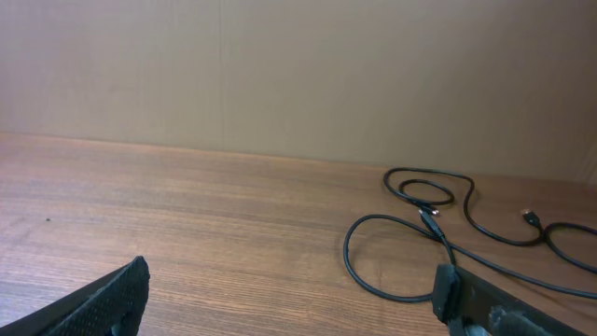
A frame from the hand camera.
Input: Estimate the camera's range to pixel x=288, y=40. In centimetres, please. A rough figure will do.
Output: Looks like 54 centimetres.
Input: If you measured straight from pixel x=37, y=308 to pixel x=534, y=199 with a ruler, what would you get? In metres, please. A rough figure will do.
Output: It's about 0.71 metres.
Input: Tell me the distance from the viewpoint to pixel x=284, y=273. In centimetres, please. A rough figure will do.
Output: It's about 34 centimetres away.
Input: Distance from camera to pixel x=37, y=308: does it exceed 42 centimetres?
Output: no
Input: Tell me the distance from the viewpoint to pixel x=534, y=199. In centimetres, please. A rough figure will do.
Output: 52 centimetres from the camera.
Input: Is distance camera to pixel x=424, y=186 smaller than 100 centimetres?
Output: yes
